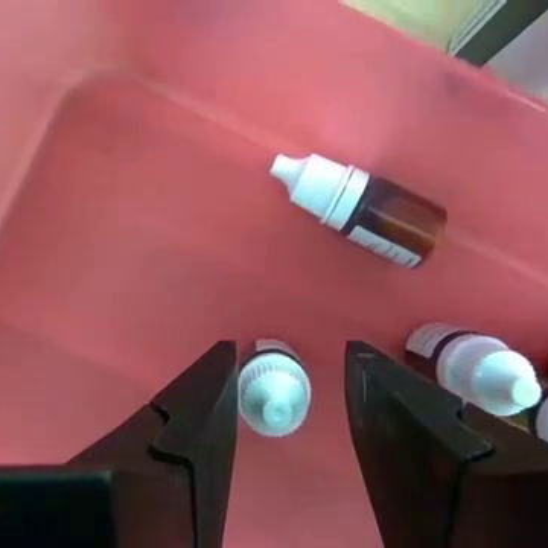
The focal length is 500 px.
### How far does the stray bottle near column 381, row 215 sit from the gripper fingertips?
4.8 cm away.

### How far must the end effector travel sideways and vertically to aim directly at the white-capped bottle near column 472, row 364?
Shift it 4.0 cm to the right and 0.2 cm down.

